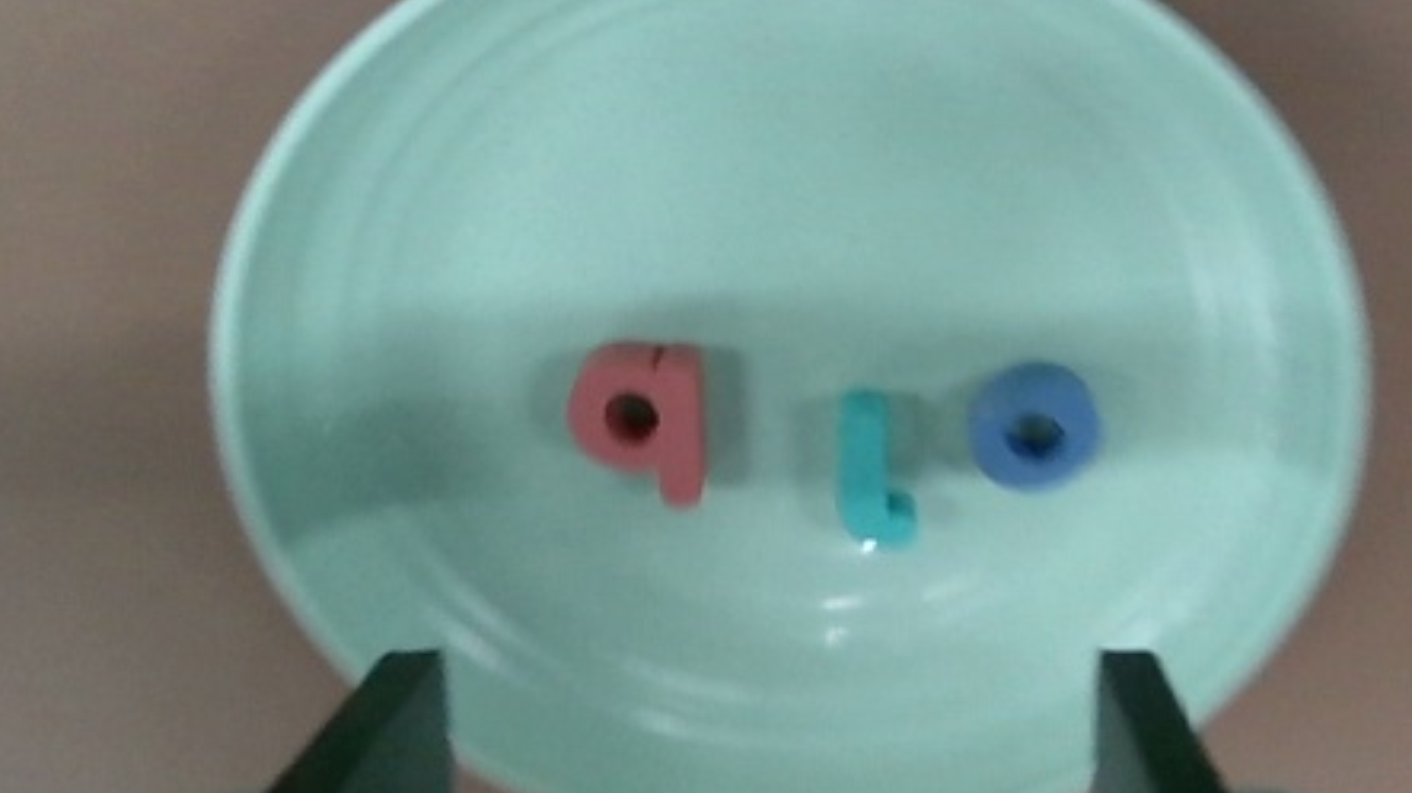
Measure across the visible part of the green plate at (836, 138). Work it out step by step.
True span ≈ 19.4 cm
Edges: (211, 371), (1365, 371)
Span in pixels = 1365 − 211 = 1154 px
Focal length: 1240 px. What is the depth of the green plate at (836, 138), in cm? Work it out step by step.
Distance = focal length × true span / span in pixels = 1240 × 19.4 / 1154 = 20.8 cm
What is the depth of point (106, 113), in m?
0.22
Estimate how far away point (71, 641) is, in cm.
26.4
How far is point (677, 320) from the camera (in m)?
0.23
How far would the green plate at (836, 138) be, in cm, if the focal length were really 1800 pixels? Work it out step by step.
Distance = focal length × true span / span in pixels = 1800 × 19.4 / 1154 = 30.3 cm
